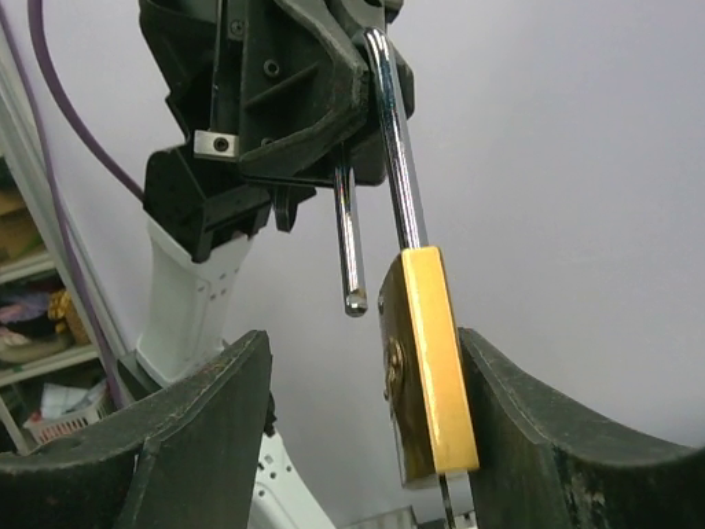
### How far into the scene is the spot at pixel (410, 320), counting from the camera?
~118mm

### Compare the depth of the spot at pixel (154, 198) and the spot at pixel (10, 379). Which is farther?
the spot at pixel (10, 379)

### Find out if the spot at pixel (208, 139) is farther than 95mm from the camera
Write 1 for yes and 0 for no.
1

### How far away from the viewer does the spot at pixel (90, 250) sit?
~689mm

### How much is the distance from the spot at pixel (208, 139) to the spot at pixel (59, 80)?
~519mm

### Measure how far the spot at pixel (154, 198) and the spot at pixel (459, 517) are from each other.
~656mm

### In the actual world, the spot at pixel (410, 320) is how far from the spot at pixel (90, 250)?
~665mm

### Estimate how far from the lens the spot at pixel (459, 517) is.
~773mm

